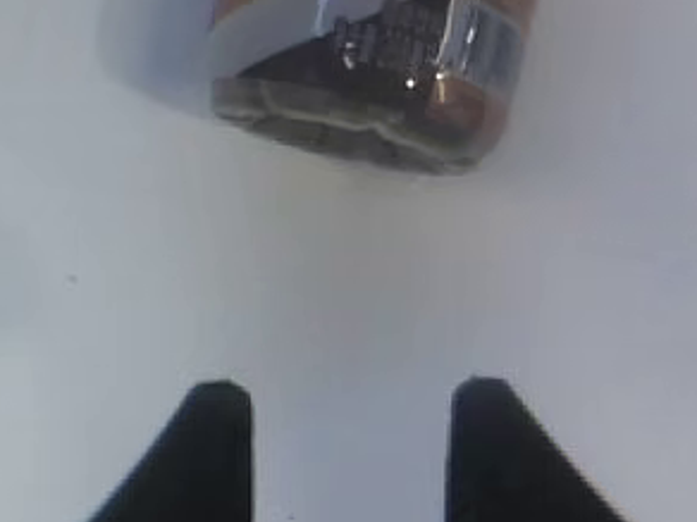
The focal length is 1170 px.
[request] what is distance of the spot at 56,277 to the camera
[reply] Approx. 24.2 centimetres.
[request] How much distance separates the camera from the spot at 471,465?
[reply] Approx. 10.5 centimetres.
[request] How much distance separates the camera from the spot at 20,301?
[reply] Approx. 24.1 centimetres.
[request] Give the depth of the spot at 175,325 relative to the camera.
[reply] Approx. 24.6 centimetres.
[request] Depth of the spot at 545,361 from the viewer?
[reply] Approx. 25.8 centimetres.
